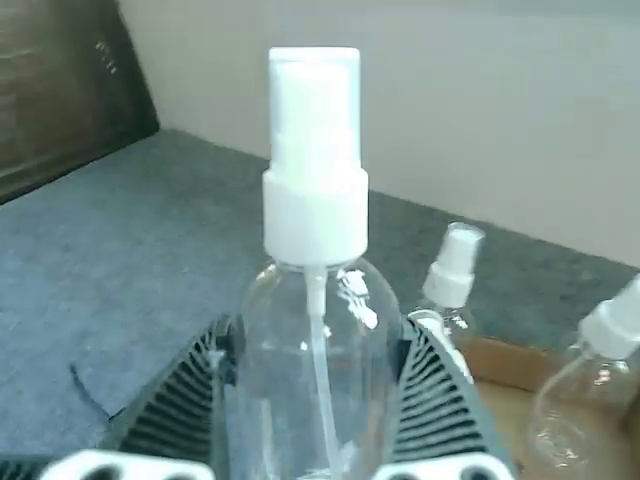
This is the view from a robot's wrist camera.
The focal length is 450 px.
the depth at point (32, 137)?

0.598 m

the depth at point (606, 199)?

0.387 m

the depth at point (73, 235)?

0.505 m

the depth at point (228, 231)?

0.488 m

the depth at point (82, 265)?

0.461 m

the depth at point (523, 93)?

0.380 m

